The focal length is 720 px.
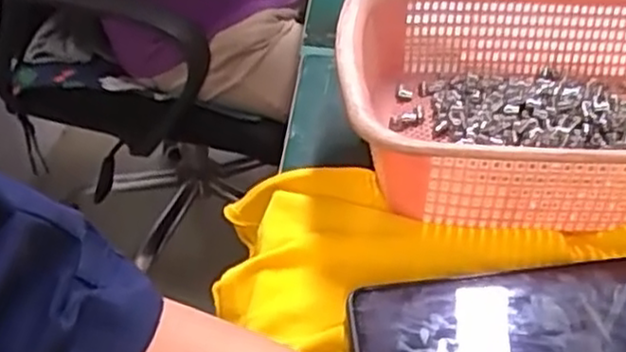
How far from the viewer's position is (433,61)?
534 mm

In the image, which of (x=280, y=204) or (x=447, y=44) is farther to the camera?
(x=447, y=44)

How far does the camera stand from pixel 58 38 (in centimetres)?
122.9

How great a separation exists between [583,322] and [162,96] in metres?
0.895

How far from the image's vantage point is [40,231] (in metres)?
0.250

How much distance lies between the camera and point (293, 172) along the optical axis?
1.416ft

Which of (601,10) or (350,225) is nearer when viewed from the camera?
(350,225)

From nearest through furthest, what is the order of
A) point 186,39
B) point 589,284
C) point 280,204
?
point 589,284, point 280,204, point 186,39

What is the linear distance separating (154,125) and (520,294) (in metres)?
0.876

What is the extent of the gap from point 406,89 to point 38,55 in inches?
33.46

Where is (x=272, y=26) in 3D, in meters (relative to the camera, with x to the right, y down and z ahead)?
(-0.056, -0.220, 1.096)

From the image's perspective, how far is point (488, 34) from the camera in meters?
0.528

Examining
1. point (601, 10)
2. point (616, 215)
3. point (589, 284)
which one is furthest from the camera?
point (601, 10)

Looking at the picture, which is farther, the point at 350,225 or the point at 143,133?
the point at 143,133

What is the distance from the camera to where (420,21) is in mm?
517

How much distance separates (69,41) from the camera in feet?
4.059

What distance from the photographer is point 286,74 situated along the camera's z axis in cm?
110.7

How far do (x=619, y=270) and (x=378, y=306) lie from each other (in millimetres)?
125

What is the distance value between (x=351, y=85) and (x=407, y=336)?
0.444 feet

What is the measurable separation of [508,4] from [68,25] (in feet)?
2.997

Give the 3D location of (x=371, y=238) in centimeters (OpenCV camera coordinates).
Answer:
(3.2, 3.4, 38.6)

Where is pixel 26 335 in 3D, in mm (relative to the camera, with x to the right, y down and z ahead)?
(-90, 51, 239)

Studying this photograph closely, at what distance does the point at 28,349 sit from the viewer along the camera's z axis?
0.238 meters
